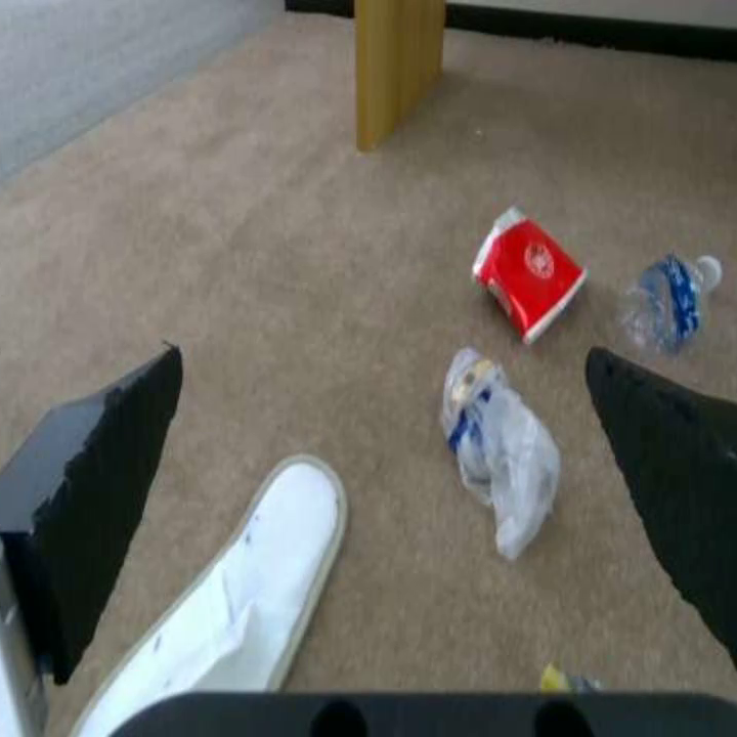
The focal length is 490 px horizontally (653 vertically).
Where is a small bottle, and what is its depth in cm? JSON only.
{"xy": [667, 301], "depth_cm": 50.9}
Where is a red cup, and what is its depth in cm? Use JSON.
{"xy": [528, 270], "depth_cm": 55.3}
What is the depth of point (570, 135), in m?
0.87
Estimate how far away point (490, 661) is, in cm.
35.2
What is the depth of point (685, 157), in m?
0.80
